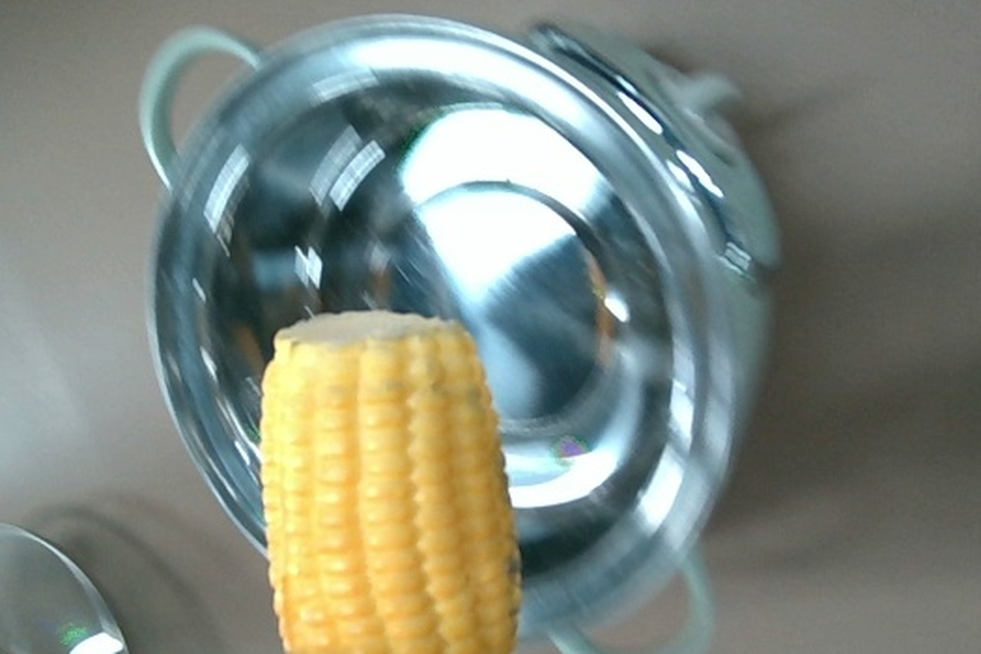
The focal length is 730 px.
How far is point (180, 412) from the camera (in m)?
0.322
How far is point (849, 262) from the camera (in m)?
0.316
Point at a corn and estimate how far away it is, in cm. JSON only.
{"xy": [385, 484], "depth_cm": 12.1}
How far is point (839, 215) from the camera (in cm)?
31.2
